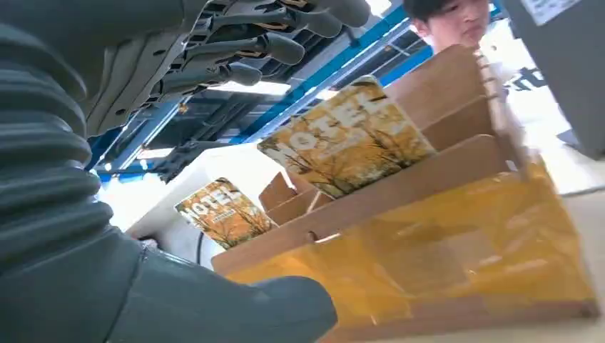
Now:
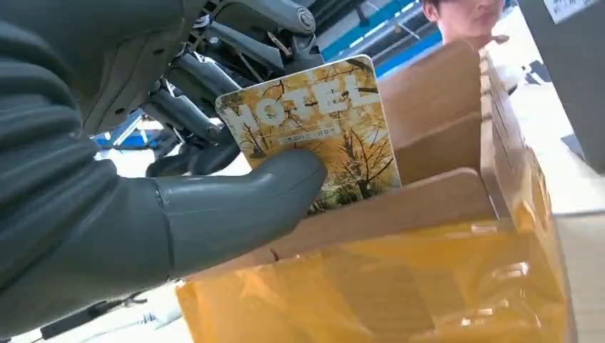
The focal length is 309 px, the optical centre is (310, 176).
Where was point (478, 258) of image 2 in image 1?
[500, 207]
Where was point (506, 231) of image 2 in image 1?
[520, 180]
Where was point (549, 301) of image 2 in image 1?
[564, 236]
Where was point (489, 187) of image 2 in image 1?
[504, 146]
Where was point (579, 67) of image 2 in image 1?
[565, 63]
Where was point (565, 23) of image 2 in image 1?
[549, 26]
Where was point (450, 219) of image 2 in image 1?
[473, 177]
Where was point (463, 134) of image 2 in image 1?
[473, 115]
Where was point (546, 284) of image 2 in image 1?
[560, 222]
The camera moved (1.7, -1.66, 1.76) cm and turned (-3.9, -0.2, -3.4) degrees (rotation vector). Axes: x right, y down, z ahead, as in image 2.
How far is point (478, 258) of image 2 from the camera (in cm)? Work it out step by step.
Same point in image 1: (500, 207)
Lens distortion: small
Without the rotation = (500, 207) rotated by (3.9, 0.2, 3.4) degrees = (499, 197)
Shift in y = 197 - 258 = -61 px
Pixels from centre = 197 - 176 = 21 px
Depth = (focal length · move down - pixels from centre · move ahead) / shift = (309 · (-1.66) - 21 · 1.76) / (-61) = (-512.94 - 36.96) / (-61) = -549.9 / (-61) = 9.0 cm
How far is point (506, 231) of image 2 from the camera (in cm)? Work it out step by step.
Same point in image 1: (520, 180)
Lens distortion: small
Without the rotation = (520, 180) rotated by (3.9, 0.2, 3.4) degrees = (522, 171)
Shift in y = 171 - 231 = -60 px
Pixels from centre = 171 - 176 = -5 px
Depth = (focal length · move down - pixels from centre · move ahead) / shift = (309 · (-1.66) - (-5) · 1.76) / (-60) = (-512.94 - (-8.8)) / (-60) = -504.14 / (-60) = 8.4 cm
